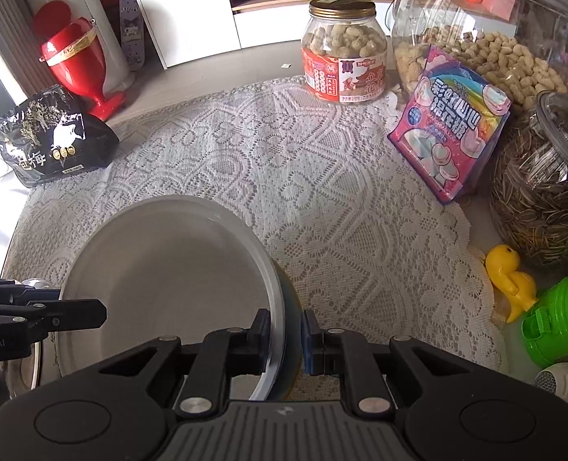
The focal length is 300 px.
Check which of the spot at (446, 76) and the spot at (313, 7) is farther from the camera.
The spot at (313, 7).
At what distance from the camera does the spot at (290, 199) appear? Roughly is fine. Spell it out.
Three hundred nineteen millimetres.
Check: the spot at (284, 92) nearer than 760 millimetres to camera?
Yes.
